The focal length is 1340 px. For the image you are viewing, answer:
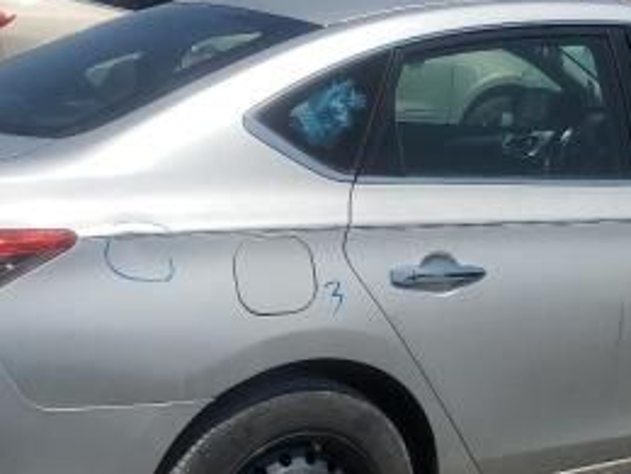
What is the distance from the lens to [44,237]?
290cm

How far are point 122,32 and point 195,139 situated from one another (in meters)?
1.02

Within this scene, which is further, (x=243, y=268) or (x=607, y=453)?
(x=607, y=453)

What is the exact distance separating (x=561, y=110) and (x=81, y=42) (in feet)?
4.79

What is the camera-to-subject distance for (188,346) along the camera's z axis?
3.00 m

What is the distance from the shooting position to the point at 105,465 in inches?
117

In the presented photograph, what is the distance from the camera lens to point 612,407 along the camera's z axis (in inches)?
147

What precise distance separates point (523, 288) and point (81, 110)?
1214 mm

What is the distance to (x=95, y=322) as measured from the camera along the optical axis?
2910 millimetres

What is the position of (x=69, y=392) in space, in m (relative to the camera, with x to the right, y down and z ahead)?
(-0.53, 0.33, 2.90)

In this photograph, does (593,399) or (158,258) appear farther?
(593,399)

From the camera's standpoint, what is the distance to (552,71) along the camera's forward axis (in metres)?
3.80

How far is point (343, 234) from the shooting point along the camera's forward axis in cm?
323

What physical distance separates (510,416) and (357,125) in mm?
878

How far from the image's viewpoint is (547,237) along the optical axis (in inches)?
140

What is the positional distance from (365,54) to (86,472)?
1260 millimetres

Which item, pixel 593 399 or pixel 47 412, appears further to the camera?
pixel 593 399

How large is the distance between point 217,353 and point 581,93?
1.43 m

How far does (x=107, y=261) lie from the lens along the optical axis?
9.67 feet

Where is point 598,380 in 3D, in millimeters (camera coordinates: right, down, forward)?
(784, 397, 3678)

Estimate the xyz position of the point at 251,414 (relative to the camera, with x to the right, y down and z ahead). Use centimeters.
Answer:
(-15, 41, 311)
